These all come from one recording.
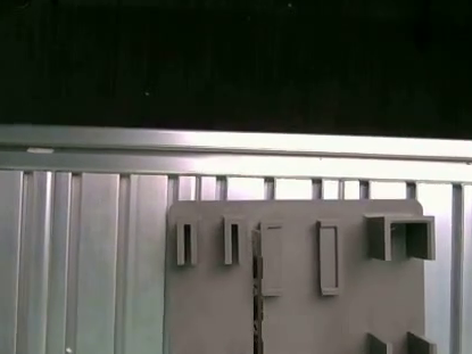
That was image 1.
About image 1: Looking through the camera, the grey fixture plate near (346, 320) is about 35.6 cm away.
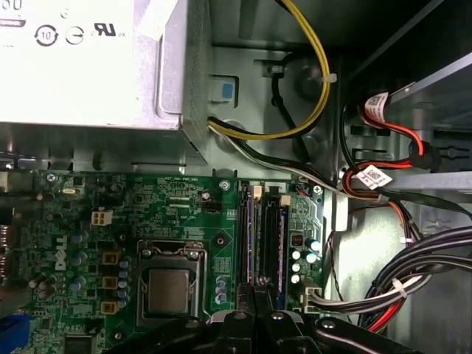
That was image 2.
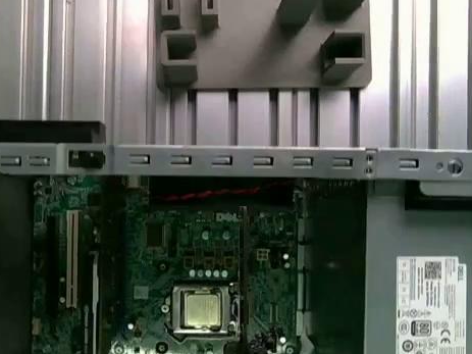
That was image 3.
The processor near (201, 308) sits 36.3 cm from the camera.
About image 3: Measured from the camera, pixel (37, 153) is 21.1 cm away.
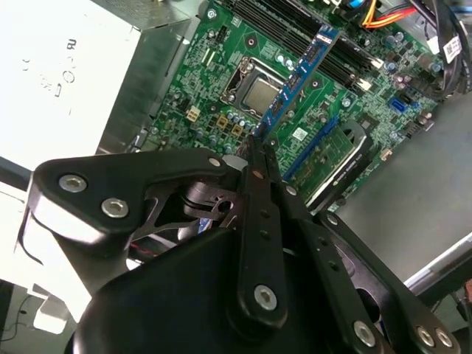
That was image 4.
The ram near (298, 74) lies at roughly 17.0 cm from the camera.
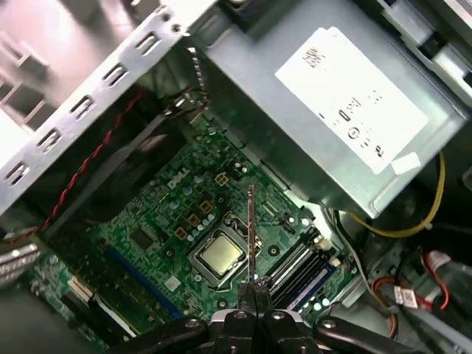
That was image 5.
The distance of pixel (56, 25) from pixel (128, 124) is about 23.3 cm.
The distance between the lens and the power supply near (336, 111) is 15.9 cm.
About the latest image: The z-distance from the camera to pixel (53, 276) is 29.3 cm.
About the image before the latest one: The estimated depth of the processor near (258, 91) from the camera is 29.3 cm.
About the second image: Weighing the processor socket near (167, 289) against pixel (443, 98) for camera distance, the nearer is pixel (443, 98).
